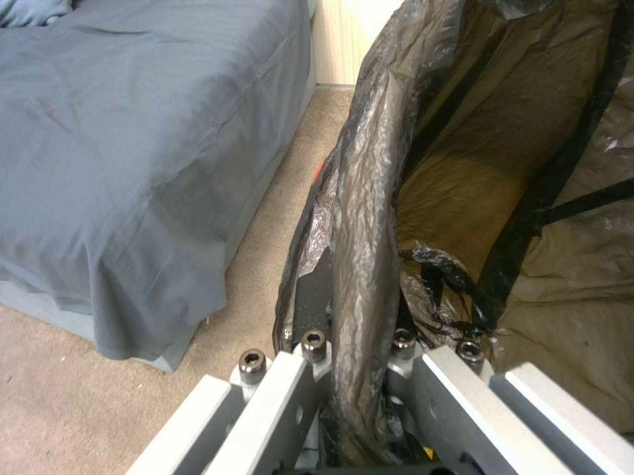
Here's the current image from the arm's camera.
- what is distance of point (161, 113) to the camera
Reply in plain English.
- The distance from the camera to point (161, 113) is 42.3 centimetres.
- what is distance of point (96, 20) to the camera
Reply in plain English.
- The distance from the camera to point (96, 20) is 63.6 centimetres.
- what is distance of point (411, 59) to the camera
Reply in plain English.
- The distance from the camera to point (411, 59) is 11.2 centimetres.
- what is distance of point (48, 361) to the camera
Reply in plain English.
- The distance from the camera to point (48, 361) is 60.4 centimetres.
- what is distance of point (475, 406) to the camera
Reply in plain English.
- The distance from the camera to point (475, 406) is 7.3 centimetres.
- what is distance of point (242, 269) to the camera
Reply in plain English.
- The distance from the camera to point (242, 269) is 68.0 centimetres.
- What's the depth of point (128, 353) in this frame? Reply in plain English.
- Point (128, 353) has a depth from the camera of 43.1 centimetres.
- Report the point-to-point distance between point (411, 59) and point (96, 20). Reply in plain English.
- The actual distance between point (411, 59) and point (96, 20) is close to 75.9 centimetres.
